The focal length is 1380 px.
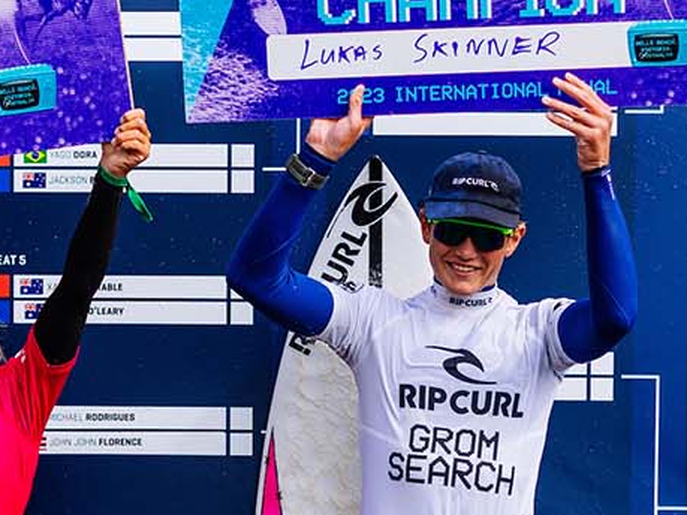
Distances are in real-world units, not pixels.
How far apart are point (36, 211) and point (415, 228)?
846 mm

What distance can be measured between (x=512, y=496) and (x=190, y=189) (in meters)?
1.07

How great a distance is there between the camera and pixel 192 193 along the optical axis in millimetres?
3082

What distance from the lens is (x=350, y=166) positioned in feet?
10.1

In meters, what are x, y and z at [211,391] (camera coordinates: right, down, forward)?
(-0.30, 0.30, 3.10)

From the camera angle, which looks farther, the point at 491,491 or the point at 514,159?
the point at 514,159

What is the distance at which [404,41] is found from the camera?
2545 mm

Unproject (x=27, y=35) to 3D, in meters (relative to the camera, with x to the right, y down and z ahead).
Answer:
(-0.58, -0.41, 2.52)

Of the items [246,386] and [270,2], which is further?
[246,386]

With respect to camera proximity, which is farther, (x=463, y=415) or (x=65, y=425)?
(x=65, y=425)

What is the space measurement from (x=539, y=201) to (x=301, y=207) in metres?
0.94

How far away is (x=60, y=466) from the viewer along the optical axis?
3093 mm

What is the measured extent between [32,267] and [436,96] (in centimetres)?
107

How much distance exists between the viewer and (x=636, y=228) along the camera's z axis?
3.13 m

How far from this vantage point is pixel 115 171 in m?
2.37

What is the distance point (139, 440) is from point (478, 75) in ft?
3.82

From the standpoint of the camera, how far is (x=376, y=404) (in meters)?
2.48

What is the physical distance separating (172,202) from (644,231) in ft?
3.44

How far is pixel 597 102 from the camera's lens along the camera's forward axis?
2412 millimetres

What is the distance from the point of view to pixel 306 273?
308 cm

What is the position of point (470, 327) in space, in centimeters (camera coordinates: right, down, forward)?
(22, 12, 247)
